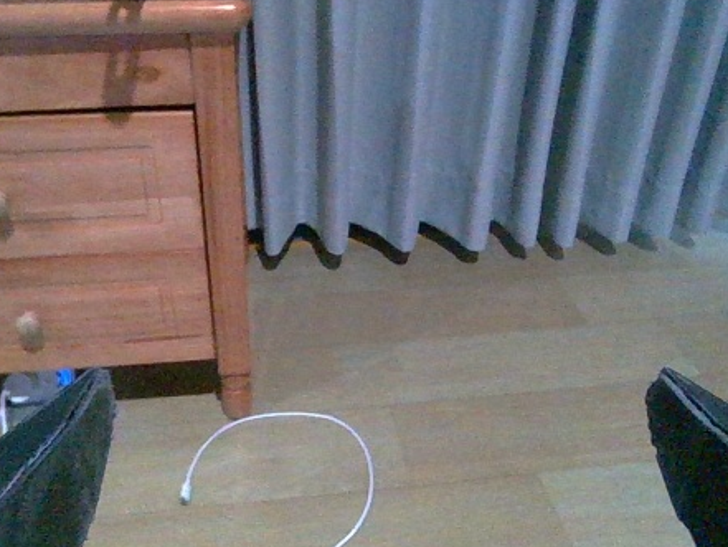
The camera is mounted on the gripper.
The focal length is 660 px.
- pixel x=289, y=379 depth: 897 mm
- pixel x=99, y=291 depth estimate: 663 mm
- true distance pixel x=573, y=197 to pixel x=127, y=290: 689 mm
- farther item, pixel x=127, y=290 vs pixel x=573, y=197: pixel x=573, y=197
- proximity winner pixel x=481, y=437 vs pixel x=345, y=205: pixel x=481, y=437
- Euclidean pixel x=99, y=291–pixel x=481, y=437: 486 mm
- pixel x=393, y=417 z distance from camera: 856 mm
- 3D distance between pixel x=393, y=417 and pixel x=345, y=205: 310 mm
